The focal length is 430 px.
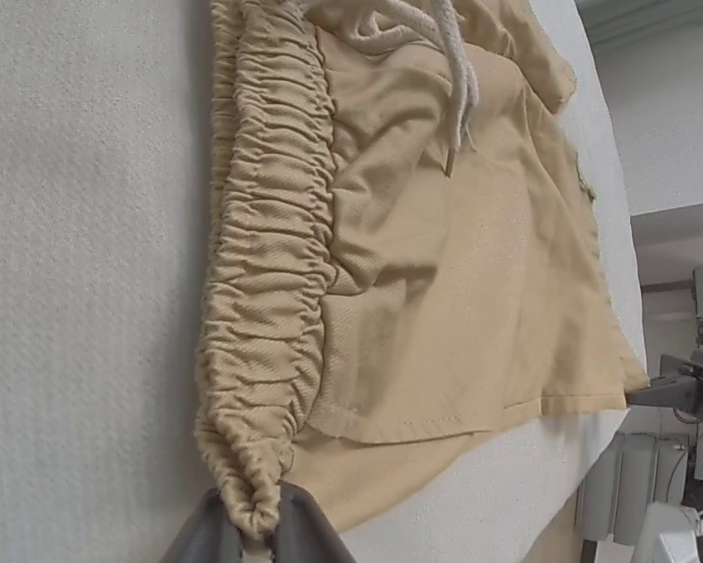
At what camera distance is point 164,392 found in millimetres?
92

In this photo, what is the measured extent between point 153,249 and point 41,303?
0.03m

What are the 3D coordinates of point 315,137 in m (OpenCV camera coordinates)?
(-0.009, -0.039, 0.112)

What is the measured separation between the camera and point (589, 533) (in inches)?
84.85

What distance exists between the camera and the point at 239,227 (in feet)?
0.32

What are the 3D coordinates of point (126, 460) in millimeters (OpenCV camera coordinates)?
(-49, 41, 83)

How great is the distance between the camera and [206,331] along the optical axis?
90 mm

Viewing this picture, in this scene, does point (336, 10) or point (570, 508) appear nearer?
point (336, 10)

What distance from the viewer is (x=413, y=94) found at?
0.474 feet

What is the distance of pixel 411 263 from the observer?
0.14m

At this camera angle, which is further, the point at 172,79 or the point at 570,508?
the point at 570,508

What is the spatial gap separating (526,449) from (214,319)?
0.863ft

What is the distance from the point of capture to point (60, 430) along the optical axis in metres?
0.07

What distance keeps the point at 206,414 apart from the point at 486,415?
0.498 feet

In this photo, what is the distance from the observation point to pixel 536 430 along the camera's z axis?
11.54 inches

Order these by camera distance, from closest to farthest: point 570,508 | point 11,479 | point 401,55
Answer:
point 11,479, point 401,55, point 570,508

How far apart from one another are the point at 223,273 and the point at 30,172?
4.9cm

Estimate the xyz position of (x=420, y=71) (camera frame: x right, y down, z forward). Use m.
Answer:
(0.027, -0.074, 0.146)

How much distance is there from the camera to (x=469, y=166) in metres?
0.22

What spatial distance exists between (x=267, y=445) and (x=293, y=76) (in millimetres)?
94

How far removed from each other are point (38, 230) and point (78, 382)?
0.03 metres

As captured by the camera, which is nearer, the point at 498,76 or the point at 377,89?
the point at 377,89

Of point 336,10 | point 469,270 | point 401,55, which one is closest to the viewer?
point 336,10
